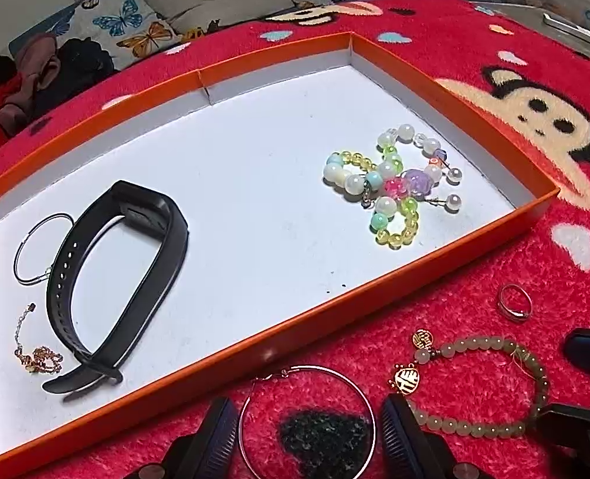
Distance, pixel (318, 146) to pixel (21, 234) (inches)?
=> 7.7 in
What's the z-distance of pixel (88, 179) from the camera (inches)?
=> 8.2 in
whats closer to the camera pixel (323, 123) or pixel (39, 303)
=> pixel (39, 303)
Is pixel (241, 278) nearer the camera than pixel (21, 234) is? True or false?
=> true
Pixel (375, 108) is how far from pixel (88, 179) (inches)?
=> 7.4 in
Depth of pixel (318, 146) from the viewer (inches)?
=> 7.8 in
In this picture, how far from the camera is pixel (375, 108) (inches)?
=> 8.7 in
